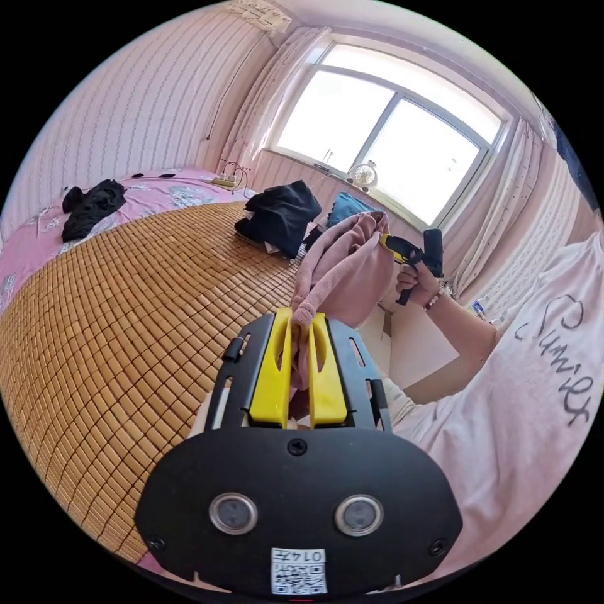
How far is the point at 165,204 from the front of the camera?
2.078ft

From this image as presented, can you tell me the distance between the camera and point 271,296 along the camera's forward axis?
0.518 meters

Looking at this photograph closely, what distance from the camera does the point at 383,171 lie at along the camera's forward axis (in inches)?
51.40

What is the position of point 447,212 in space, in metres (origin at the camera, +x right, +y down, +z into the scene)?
(1.405, -0.941, 1.257)

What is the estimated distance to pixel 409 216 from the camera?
144.4 centimetres

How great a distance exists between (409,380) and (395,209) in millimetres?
1495

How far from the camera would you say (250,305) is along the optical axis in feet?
1.516

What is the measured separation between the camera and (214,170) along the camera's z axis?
4.905 ft

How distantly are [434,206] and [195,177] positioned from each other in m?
2.183

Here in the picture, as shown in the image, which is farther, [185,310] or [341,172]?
[341,172]

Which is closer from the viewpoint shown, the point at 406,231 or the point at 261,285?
the point at 261,285

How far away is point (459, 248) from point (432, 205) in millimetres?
495

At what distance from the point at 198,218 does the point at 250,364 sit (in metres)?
0.848

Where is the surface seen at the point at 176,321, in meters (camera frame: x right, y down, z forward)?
(-0.281, 0.029, 0.330)

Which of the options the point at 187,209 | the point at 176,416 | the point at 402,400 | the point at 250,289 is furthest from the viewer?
the point at 187,209

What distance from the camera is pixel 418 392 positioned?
3.039ft

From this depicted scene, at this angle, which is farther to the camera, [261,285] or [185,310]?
[261,285]

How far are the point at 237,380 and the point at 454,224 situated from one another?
196.3 centimetres

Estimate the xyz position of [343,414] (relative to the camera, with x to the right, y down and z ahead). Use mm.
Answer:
(15, 41, 61)

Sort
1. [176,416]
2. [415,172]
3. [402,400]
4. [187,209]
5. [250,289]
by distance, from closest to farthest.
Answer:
[176,416], [402,400], [250,289], [187,209], [415,172]

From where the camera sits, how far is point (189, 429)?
0.214m

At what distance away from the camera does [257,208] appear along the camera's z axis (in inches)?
23.50

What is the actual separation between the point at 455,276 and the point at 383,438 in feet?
6.282
